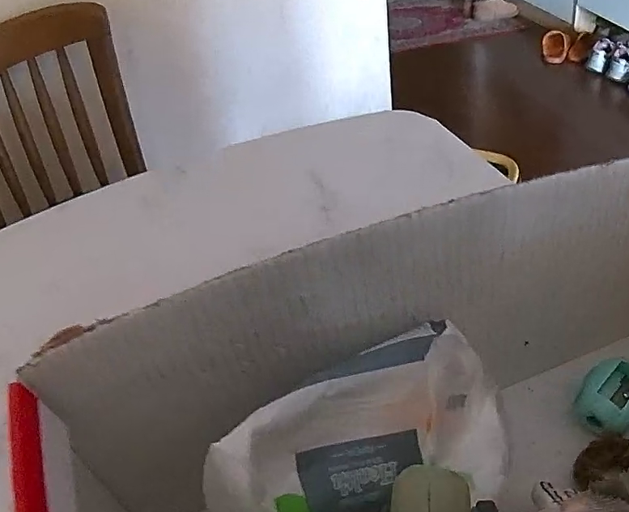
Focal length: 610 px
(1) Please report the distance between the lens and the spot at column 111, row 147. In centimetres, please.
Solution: 103.4
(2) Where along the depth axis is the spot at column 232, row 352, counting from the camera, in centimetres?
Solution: 19.4
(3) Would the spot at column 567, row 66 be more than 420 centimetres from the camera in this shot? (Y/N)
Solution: N
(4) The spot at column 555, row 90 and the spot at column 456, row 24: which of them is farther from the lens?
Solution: spot at column 456, row 24
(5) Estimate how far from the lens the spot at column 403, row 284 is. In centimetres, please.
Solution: 20.1
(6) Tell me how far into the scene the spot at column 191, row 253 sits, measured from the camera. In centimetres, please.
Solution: 36.5
